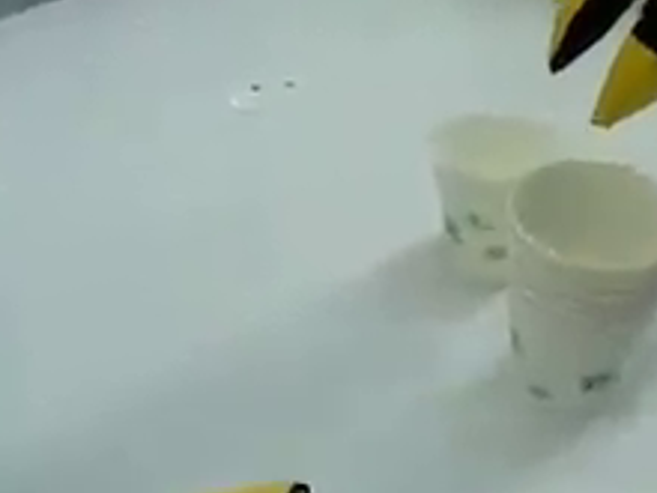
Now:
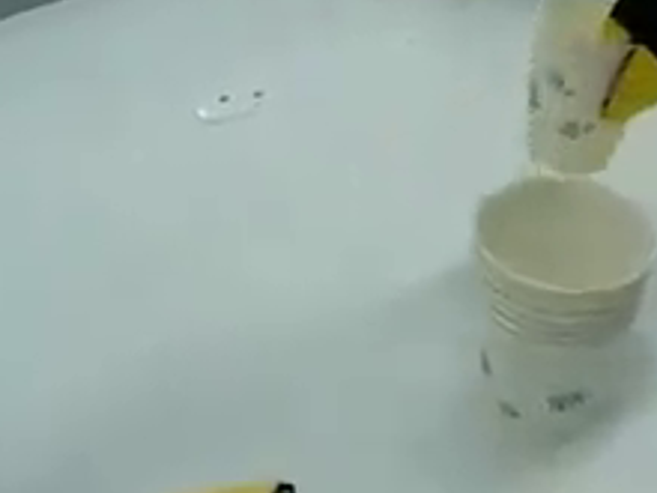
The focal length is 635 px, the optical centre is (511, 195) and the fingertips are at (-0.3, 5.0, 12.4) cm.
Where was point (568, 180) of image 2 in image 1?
[598, 164]
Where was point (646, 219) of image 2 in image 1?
out of view
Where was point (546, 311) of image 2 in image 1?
[579, 289]
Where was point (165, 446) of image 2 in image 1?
[192, 433]
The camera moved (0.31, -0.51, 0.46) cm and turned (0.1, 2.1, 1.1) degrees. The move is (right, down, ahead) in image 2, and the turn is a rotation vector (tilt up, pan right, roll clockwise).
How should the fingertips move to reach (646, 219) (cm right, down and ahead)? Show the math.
In image 1: out of view, so can't triangulate
Depth ≈ 26.5 cm
Right of the camera = (x − centre x) × depth / focal length = (646 − 511) × 26.5 / 635 = 5.6 cm
Down from the camera = (y − centre y) × depth / focal length = (219 − 195) × 26.5 / 635 = 1.0 cm
Offset = (right, down, depth) − fingertips = (5.6, 1.0, 26.5) − (-0.3, 5.0, 12.4) = (5.9, -4.0, 14.1) cm
Between the fingers? no
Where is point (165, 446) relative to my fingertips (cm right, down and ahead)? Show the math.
In image 1: (192, 433)
Lens distortion: too large to triangulate
Depth ≈ 26.6 cm
Right of the camera ≈ -17.4 cm
Down from the camera ≈ 12.6 cm
Offset = (right, down, depth) − fingertips = (-17.4, 12.6, 26.6) − (-0.3, 5.0, 12.4) = (-17.1, 7.6, 14.2) cm
Between the fingers? no
